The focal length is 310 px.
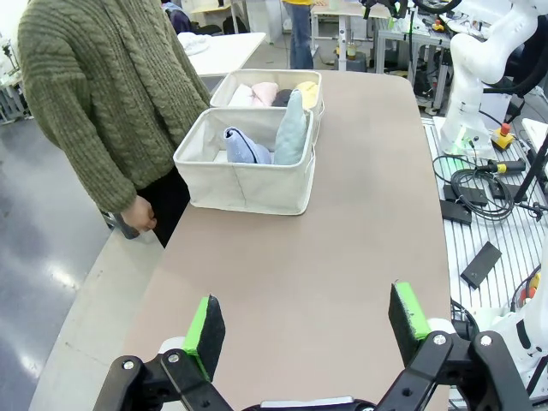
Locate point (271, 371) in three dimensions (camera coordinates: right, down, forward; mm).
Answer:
(-1, 269, 468)

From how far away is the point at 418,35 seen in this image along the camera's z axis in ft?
6.503

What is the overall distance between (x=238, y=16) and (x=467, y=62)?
376.6 cm

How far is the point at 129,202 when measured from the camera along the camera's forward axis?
63.4cm

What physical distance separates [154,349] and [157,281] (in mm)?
147

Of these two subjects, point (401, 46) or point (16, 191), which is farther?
point (401, 46)

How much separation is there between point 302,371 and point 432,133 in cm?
99.5

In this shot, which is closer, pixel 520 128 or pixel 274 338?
pixel 274 338

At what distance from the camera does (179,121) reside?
2.406 feet

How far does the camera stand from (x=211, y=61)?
1378 millimetres

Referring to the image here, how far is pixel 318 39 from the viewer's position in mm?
3719

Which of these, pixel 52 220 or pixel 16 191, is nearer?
pixel 52 220

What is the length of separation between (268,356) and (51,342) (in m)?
1.661

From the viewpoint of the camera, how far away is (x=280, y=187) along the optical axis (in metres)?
0.619

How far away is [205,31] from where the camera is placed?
10.778ft

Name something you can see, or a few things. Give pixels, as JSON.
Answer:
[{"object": "yellow roll", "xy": [307, 93]}]

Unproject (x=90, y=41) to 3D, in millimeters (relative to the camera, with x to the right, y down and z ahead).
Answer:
(-370, -340, 489)

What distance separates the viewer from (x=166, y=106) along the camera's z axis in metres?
0.691
